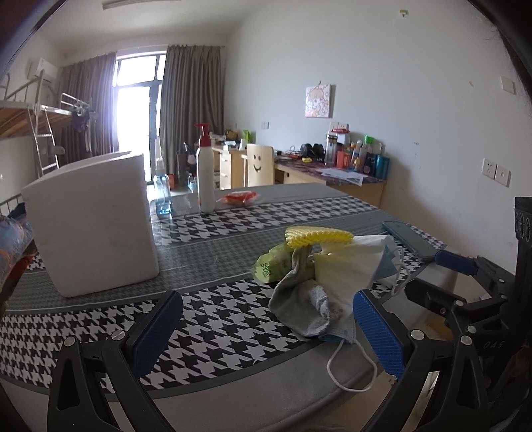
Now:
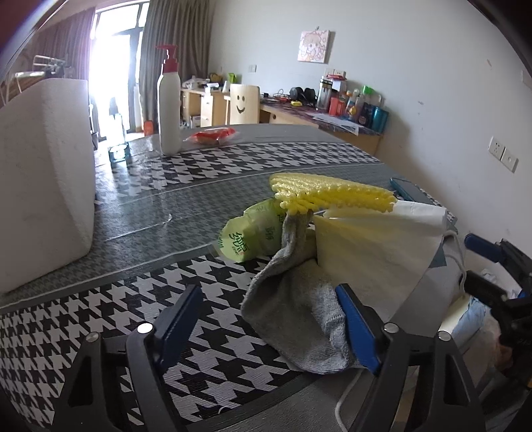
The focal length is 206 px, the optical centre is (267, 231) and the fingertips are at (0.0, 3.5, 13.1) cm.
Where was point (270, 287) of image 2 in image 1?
[286, 294]
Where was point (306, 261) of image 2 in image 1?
[308, 280]
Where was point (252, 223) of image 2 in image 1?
[274, 257]
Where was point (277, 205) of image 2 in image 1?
[287, 245]
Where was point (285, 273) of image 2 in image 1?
[295, 286]
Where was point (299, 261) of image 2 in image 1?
[303, 279]
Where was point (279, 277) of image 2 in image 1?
[291, 288]
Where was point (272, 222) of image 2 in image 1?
[286, 256]
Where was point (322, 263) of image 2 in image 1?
[317, 278]
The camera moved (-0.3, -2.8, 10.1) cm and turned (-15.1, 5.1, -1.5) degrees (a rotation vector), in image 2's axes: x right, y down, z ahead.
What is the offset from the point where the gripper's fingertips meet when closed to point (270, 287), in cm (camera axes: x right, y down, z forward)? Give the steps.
Same point in image 1: (286, 294)
Lens distortion: small
Without the rotation = (286, 294) rotated by (15.1, -5.1, 1.5) degrees = (266, 238)
Parallax in y = 238 - 287 = -49 px
Pixels from centre = 238 - 231 = 7 px
Depth = (focal length · move down - pixels from centre · move ahead) / parallax = (206 · (-2.8) - 7 · 10.1) / (-49) = (-576.8 - 70.7) / (-49) = -647.5 / (-49) = 13.2 cm
Right of the camera = (x - centre x) · depth / focal length = (270 - 267) · 13.2 / 206 = 0.2 cm
Down from the camera = (y - centre y) · depth / focal length = (287 - 231) · 13.2 / 206 = 3.6 cm
From the fingertips = (right, down, depth) - fingertips = (0.2, 3.6, 13.2) - (0.0, 3.5, 13.1) = (0.2, 0.1, 0.1) cm
Between the fingers? yes
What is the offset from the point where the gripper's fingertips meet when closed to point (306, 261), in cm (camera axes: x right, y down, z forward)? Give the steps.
Same point in image 1: (308, 280)
Lens distortion: too large to triangulate
Estimated depth ≈ 15.1 cm
Right of the camera = (x - centre x) · depth / focal length = (306 - 267) · 15.1 / 206 = 2.9 cm
Down from the camera = (y - centre y) · depth / focal length = (261 - 231) · 15.1 / 206 = 2.2 cm
From the fingertips = (right, down, depth) - fingertips = (2.9, 2.2, 15.1) - (0.0, 3.5, 13.1) = (2.9, -1.3, 2.0) cm
Between the fingers? no
